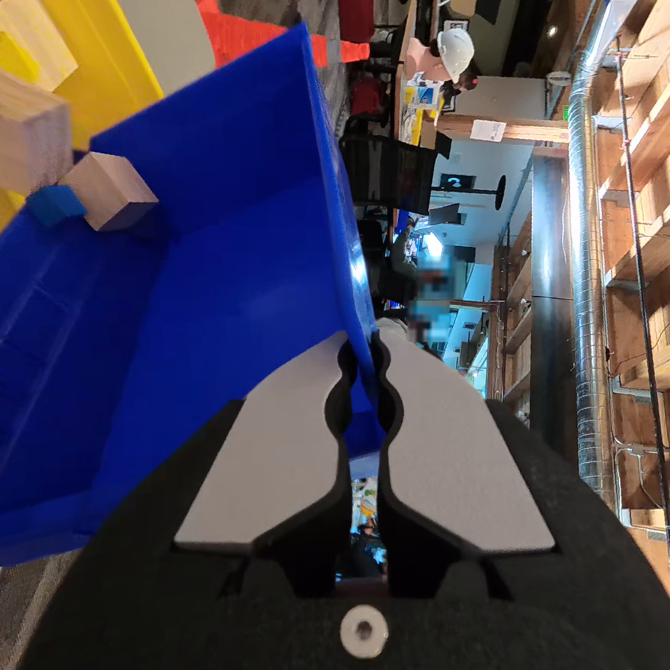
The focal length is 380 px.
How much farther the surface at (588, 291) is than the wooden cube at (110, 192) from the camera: 339.0 cm.
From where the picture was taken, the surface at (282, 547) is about 6.3 cm away.
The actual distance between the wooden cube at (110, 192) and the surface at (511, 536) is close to 32.9 cm.
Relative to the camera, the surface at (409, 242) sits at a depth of 418.2 cm.
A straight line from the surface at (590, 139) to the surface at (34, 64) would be 578.1 cm long.
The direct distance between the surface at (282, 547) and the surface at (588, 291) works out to 447.6 cm.
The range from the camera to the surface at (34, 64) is 30.6 cm.
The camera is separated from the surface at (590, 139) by 454.5 cm.
